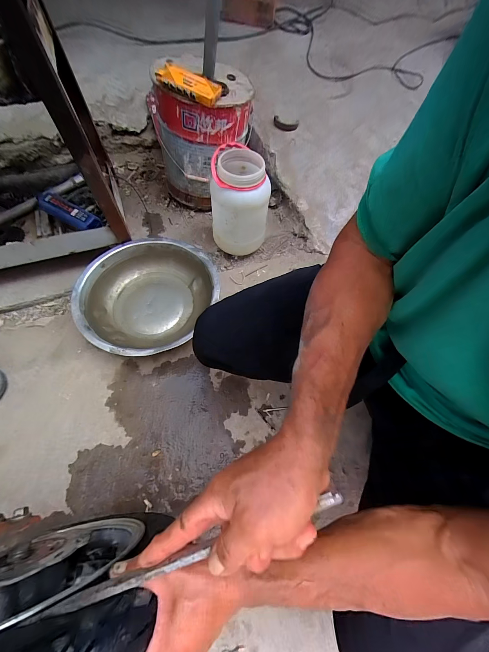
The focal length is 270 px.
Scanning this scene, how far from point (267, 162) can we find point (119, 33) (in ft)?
2.567

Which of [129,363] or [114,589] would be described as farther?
[129,363]

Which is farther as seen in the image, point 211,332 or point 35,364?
point 35,364

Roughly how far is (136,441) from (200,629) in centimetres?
45.6

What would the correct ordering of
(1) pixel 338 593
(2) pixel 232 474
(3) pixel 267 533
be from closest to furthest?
(3) pixel 267 533 → (2) pixel 232 474 → (1) pixel 338 593

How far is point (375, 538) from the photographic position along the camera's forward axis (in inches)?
10.64

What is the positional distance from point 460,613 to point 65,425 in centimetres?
75.1

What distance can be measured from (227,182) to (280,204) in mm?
355

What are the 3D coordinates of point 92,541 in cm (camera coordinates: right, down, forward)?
(-23.4, 33.3, 41.7)

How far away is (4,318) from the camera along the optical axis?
0.808 metres

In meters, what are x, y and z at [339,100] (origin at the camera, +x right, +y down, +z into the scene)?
(0.410, -0.970, 1.168)

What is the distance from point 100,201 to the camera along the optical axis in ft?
2.284

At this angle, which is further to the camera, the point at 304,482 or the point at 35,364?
the point at 35,364

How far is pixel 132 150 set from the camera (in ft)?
3.558

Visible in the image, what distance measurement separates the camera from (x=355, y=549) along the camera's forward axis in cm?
26.9

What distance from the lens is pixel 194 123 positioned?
0.747 metres

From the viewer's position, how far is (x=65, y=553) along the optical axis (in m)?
0.302

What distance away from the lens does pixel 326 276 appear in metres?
0.296

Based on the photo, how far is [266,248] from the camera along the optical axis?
957 mm

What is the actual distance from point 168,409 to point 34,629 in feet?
1.539

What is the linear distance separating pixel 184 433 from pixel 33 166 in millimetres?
1117

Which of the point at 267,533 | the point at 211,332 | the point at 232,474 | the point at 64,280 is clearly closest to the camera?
the point at 267,533

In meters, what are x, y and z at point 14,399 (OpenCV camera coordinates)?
(-0.573, 0.184, 0.675)
